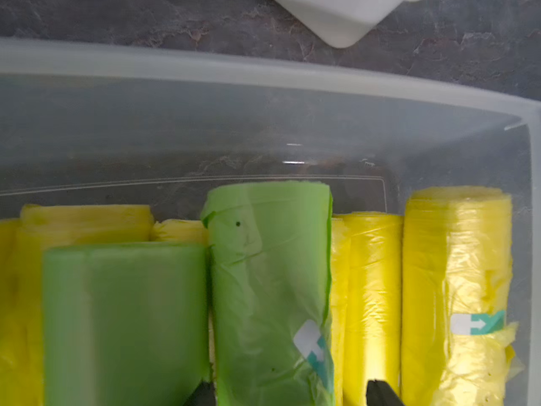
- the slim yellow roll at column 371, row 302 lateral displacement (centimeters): 4.9 right
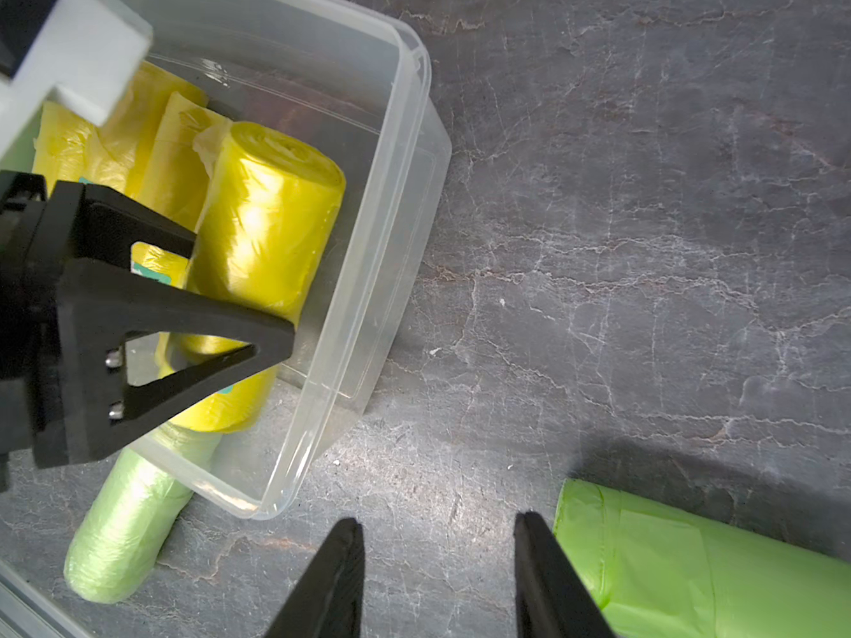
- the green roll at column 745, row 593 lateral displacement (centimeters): 12.3 right
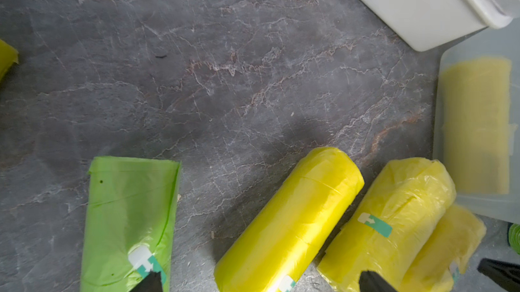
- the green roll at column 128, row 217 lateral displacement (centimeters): 7.1 left
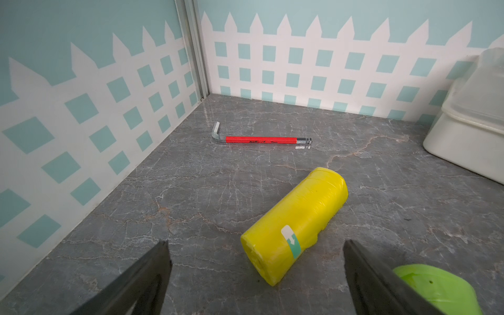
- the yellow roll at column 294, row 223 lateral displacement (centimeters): 3.9 right
